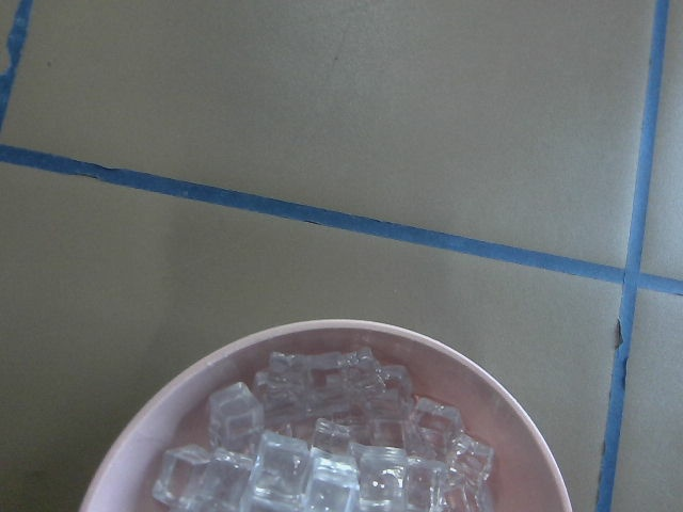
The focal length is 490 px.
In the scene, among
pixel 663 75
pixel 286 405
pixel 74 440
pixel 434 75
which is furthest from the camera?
pixel 663 75

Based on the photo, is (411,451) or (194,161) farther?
(194,161)

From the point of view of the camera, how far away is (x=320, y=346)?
235 mm

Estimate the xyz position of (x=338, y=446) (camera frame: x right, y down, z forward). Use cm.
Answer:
(-0.2, 9.7, 24.9)

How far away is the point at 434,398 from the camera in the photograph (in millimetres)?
259

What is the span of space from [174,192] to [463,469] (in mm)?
222

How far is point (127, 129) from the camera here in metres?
0.295

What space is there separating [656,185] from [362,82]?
0.695ft

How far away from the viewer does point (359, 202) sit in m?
0.308

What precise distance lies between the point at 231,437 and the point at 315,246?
0.118 metres

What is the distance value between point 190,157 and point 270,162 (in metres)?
0.048

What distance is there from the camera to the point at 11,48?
0.291m

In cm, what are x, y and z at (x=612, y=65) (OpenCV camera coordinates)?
(18.6, -13.0, 34.0)

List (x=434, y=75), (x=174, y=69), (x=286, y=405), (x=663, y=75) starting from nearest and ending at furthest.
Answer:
(x=286, y=405) → (x=174, y=69) → (x=434, y=75) → (x=663, y=75)

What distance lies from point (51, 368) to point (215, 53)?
209mm

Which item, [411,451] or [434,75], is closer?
[411,451]

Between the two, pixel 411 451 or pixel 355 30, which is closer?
pixel 411 451

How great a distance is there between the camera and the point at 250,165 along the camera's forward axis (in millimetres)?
302

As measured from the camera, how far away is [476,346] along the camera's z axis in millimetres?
309

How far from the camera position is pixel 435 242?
0.312 metres

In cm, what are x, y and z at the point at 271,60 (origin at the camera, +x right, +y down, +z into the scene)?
(-4.5, -12.2, 31.0)

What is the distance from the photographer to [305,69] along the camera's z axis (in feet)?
1.024

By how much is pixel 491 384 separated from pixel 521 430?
1.04 inches
